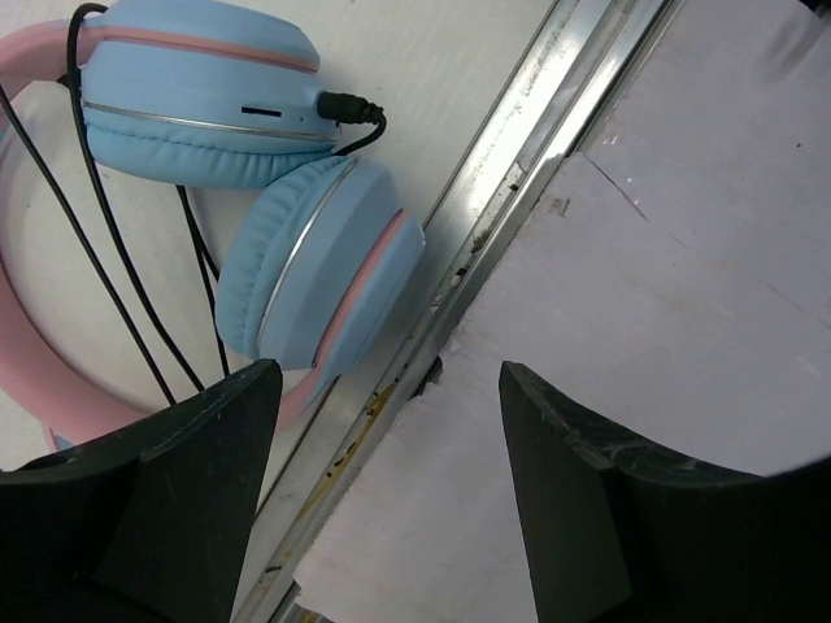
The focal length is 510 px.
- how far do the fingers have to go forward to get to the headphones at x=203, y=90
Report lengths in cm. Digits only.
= 5.9
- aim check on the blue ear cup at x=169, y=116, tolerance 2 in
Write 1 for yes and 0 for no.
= 0
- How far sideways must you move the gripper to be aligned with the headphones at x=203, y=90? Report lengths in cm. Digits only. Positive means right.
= -5.3
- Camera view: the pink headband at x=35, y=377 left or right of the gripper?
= left
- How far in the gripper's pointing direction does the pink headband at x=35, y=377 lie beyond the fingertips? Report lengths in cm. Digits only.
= 4.7
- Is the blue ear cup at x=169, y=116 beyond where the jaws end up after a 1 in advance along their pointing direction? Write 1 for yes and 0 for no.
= 1
